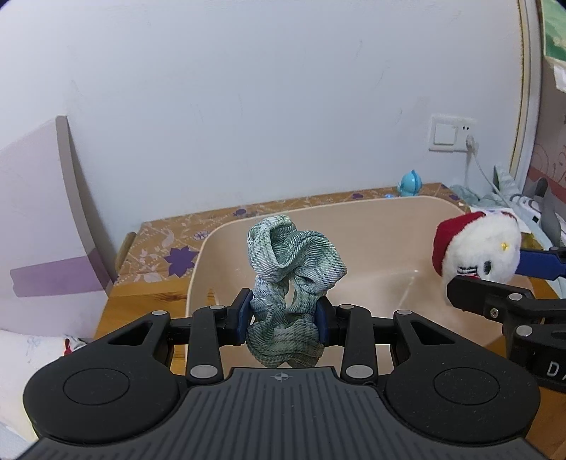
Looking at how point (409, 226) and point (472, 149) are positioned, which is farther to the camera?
point (472, 149)

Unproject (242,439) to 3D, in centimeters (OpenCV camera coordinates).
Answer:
(-0.8, 4.0, 3.9)

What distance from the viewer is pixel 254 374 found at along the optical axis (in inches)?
2.39

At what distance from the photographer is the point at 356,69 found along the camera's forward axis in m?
0.427

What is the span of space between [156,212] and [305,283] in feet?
1.644

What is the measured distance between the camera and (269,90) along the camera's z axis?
43.5 centimetres

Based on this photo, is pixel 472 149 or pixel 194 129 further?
pixel 472 149

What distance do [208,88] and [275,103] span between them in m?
0.128

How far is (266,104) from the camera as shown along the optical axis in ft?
1.472

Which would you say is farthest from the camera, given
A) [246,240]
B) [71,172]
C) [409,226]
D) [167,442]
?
[71,172]

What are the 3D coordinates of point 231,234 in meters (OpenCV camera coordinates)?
(-0.055, 0.003, 0.283)

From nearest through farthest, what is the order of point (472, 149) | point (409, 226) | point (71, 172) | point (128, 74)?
point (409, 226) → point (128, 74) → point (71, 172) → point (472, 149)

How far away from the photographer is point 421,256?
334mm

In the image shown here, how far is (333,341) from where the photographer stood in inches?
4.00

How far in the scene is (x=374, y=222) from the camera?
1.014 feet

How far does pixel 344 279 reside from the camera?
1.134ft

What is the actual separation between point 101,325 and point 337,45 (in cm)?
62.1

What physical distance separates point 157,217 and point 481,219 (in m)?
0.573

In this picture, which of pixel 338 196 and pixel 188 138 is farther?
pixel 338 196

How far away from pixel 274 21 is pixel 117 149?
388 mm

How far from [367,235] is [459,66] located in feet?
1.706

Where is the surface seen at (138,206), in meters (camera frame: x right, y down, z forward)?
(-0.314, -0.056, 0.516)

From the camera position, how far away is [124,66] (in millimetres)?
353
